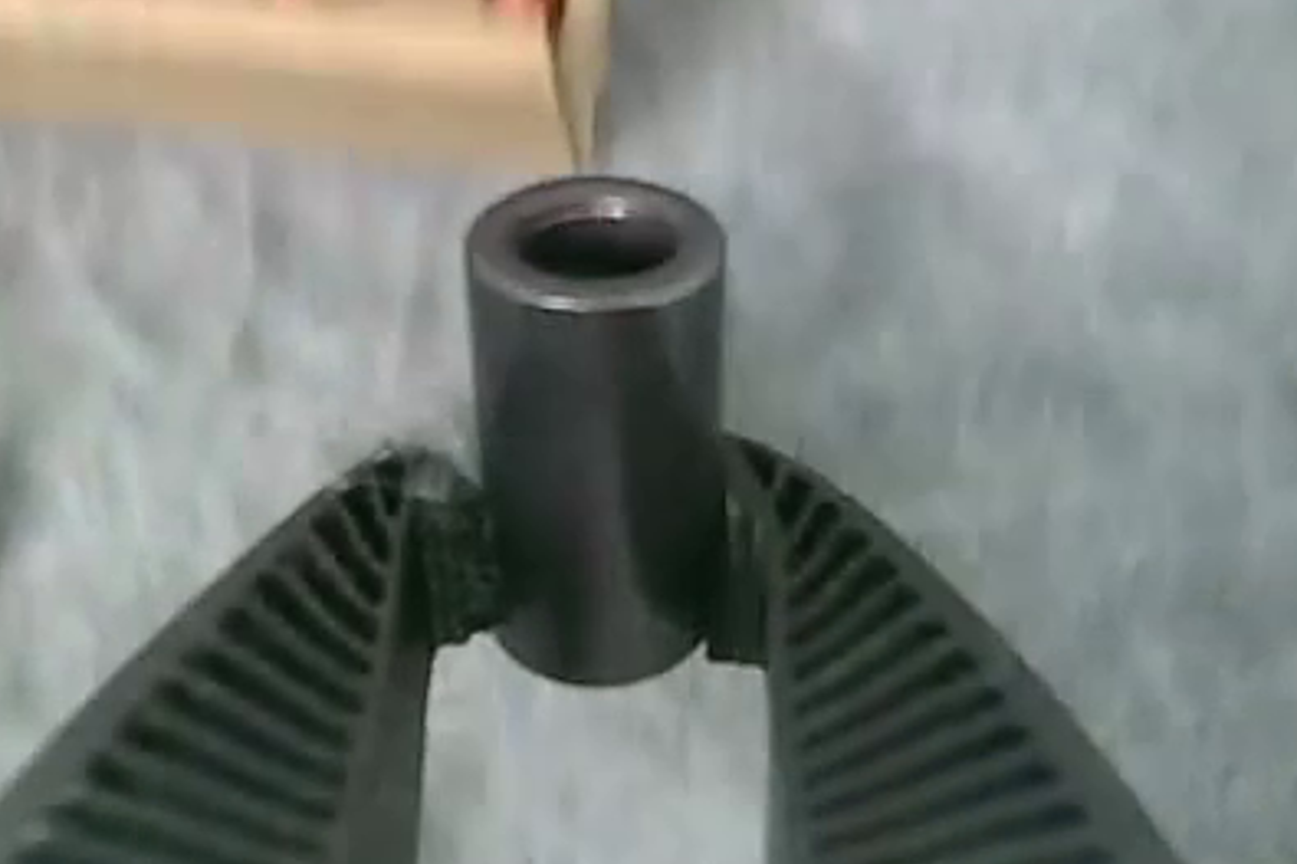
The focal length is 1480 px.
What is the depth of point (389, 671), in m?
0.101
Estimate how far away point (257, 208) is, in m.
0.173
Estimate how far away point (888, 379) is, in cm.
16.8
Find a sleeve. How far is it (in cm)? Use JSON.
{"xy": [592, 428], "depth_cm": 10.6}
